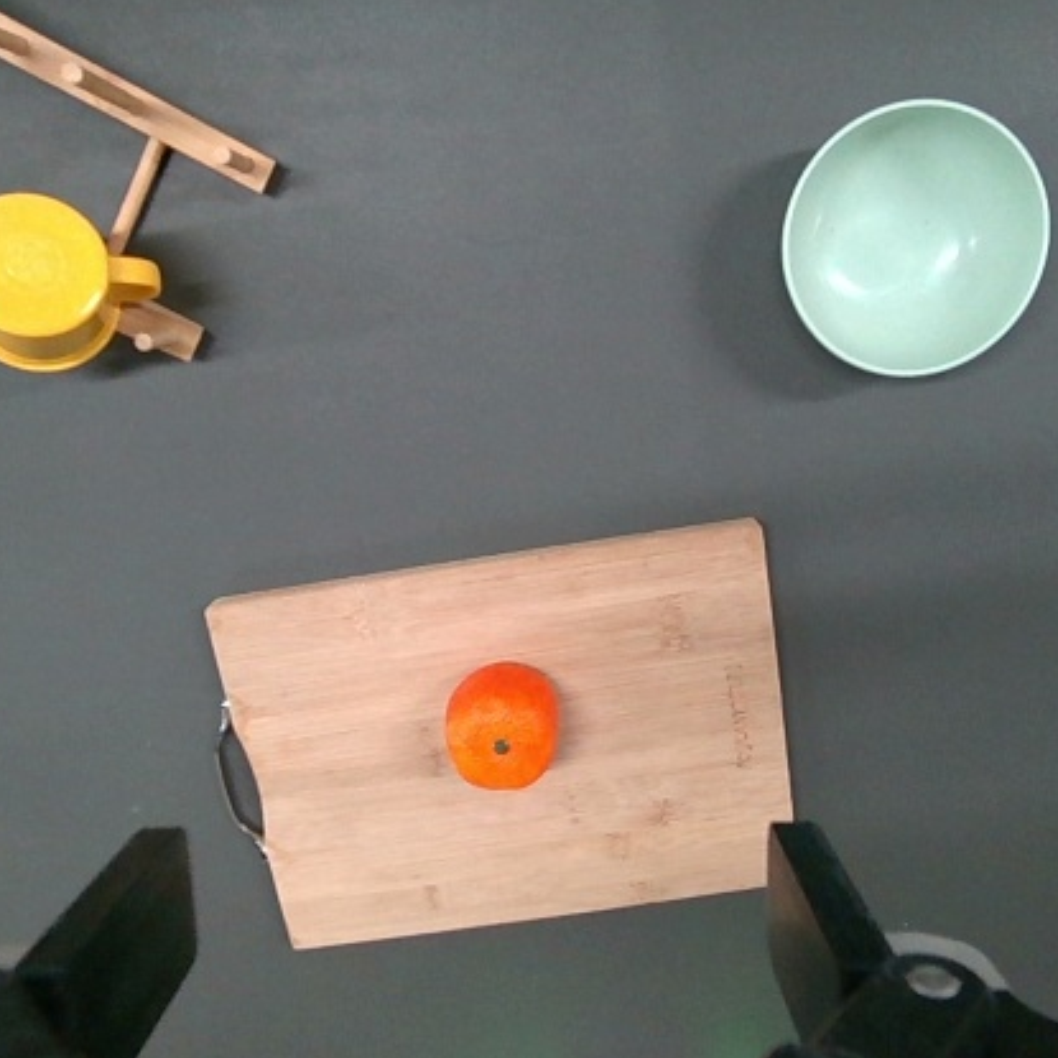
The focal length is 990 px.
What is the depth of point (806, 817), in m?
0.629
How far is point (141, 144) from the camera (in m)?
0.531
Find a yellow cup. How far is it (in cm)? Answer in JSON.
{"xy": [42, 289], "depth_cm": 44.9}
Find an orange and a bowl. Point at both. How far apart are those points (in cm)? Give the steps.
Orange: at (506, 707), depth ≈ 54.3 cm
Bowl: at (913, 235), depth ≈ 53.5 cm
Difference across the image ≈ 34.0 cm
Depth difference = 54.3 − 53.5 = 0.8 cm
Total distance = √(difference across the image² + depth difference²) = √(34.0² + 0.8²) = 34.0 cm
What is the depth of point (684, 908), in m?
0.644
